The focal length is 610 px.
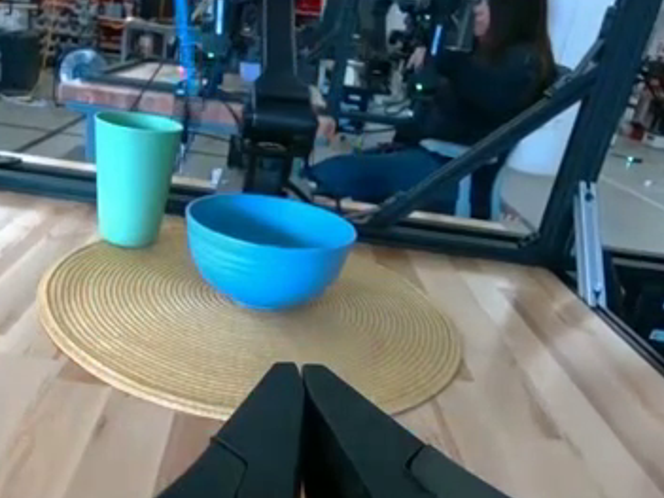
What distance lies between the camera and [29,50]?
4.346 metres

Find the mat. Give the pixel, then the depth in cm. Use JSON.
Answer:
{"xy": [248, 332], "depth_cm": 49.8}

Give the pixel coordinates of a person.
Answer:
[494,59]

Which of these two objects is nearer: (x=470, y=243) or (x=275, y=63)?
(x=275, y=63)

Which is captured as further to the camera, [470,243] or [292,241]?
[470,243]

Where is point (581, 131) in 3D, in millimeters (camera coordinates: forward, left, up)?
(725, -272, 128)

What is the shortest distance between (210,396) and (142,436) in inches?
2.39

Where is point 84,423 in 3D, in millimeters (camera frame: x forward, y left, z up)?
(352, 151, -106)

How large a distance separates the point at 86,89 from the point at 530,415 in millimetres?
1804

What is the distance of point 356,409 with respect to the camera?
0.283 feet

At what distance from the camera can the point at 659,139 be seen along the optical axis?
14.462 feet

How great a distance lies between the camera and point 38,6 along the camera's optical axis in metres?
4.283

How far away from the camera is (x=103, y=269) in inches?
21.86

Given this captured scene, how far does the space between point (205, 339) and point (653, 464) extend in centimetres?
32.8

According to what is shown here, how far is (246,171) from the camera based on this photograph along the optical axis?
73.8cm

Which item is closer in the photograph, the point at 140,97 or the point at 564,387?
the point at 564,387

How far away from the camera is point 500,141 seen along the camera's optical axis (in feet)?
2.434

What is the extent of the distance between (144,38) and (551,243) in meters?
4.016

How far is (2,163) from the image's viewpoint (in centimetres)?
76.8
